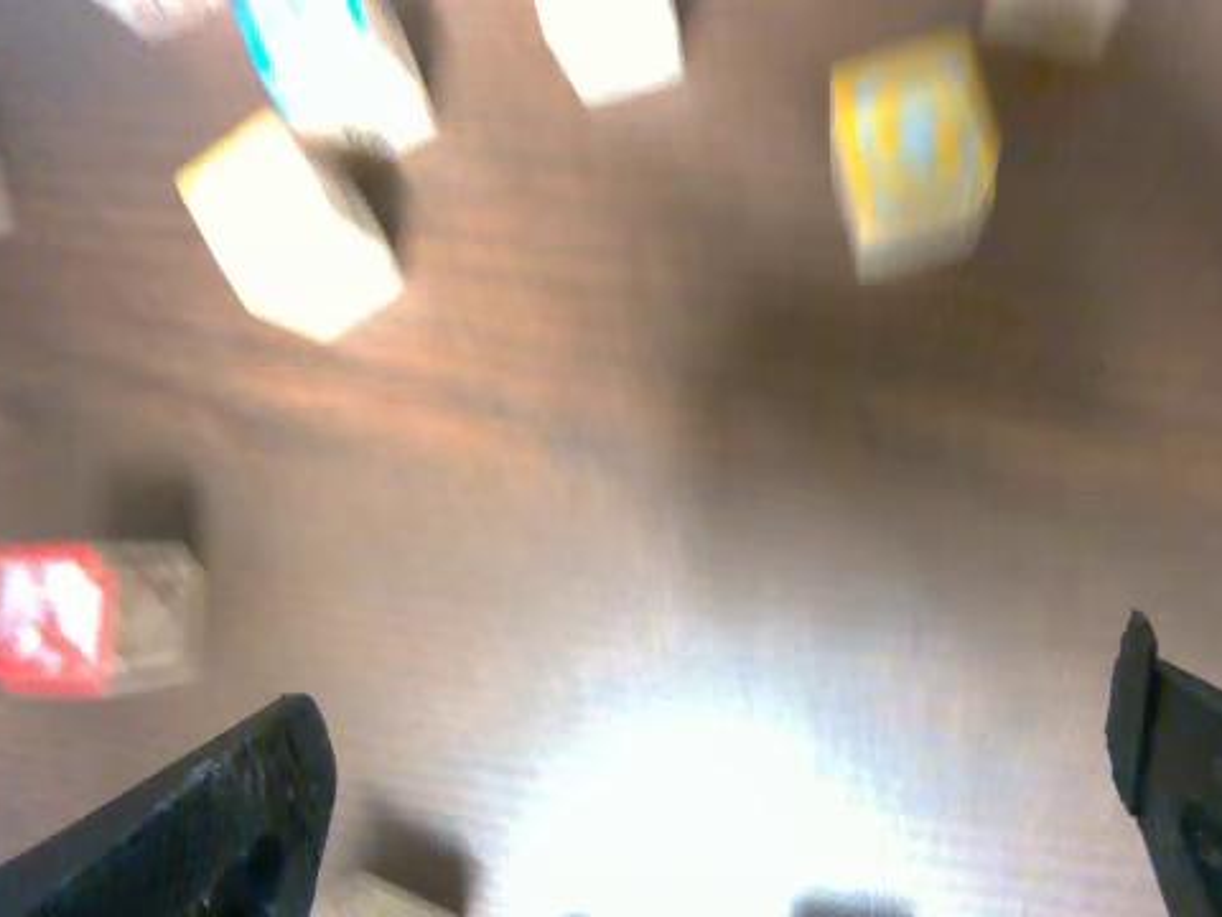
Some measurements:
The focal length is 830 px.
To fit around the yellow cube located at [286, 220], the fingers should spread 37 mm.
